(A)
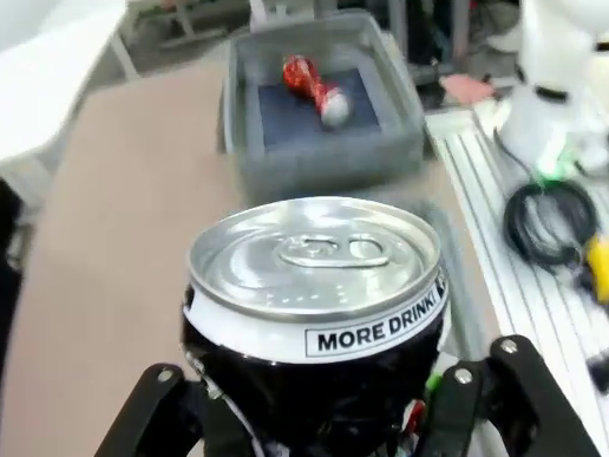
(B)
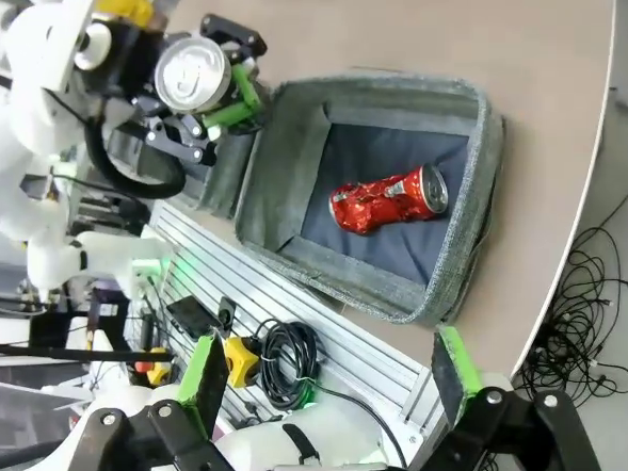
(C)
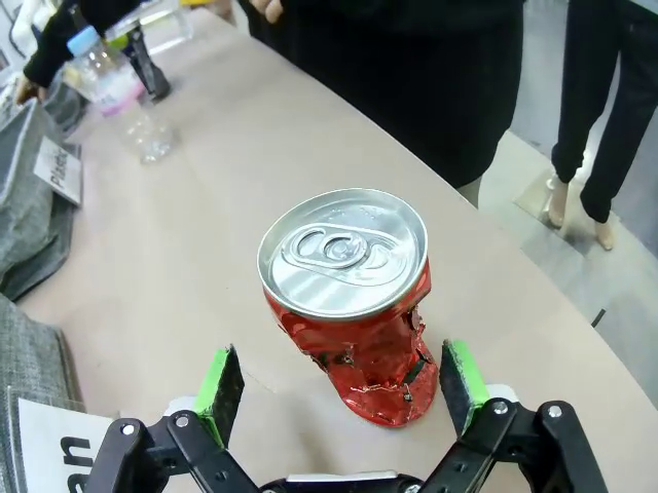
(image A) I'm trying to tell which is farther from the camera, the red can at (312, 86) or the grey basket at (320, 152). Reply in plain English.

The more distant is the red can.

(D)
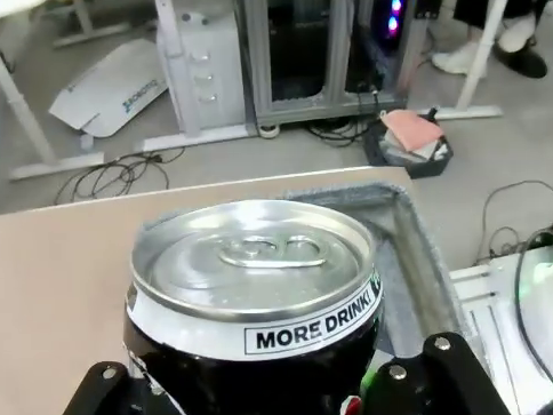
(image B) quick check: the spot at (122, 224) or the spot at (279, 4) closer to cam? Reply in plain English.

The spot at (279, 4).

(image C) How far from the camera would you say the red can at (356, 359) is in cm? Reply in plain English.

The depth is 13.0 cm.

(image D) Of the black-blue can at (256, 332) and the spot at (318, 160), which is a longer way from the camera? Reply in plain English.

My answer is the spot at (318, 160).

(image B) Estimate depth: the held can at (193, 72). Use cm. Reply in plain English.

25.1 cm.

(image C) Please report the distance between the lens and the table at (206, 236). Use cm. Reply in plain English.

I'd say 30.4 cm.

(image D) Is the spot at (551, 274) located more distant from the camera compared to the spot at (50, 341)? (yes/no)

Yes.

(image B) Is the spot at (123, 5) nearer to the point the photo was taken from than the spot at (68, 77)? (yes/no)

No.

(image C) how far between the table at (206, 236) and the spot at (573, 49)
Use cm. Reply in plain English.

About 108.0 cm, straight-line.

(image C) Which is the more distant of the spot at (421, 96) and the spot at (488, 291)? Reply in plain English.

I'd go with the spot at (421, 96).

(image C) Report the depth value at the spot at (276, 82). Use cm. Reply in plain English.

Estimated at 43.4 cm.

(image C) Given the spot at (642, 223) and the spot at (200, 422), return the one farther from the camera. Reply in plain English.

The spot at (642, 223) is the farther one.

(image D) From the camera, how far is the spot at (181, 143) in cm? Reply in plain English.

I'd say 162.6 cm.

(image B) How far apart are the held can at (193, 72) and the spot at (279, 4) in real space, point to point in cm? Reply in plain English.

About 52.9 cm apart.

